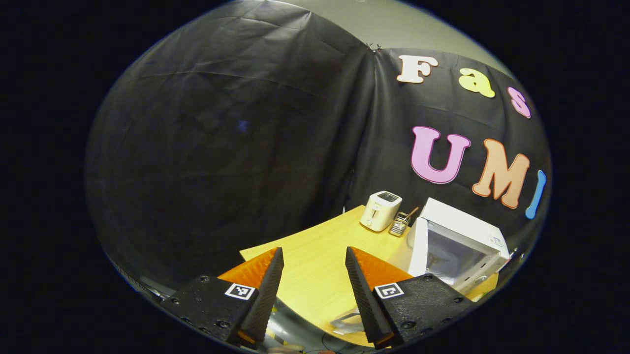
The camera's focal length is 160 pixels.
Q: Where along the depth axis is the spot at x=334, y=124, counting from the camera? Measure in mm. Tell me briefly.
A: The spot at x=334, y=124 is at a depth of 716mm.
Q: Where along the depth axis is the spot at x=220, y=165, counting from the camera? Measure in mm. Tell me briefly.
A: The spot at x=220, y=165 is at a depth of 458mm.
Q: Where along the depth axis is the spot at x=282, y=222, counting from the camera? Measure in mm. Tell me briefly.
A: The spot at x=282, y=222 is at a depth of 714mm.
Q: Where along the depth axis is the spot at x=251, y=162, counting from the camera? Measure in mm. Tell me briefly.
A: The spot at x=251, y=162 is at a depth of 532mm.
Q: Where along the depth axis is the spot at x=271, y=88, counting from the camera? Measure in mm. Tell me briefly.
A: The spot at x=271, y=88 is at a depth of 479mm.
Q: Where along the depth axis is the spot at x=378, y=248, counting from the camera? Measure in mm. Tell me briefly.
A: The spot at x=378, y=248 is at a depth of 514mm.
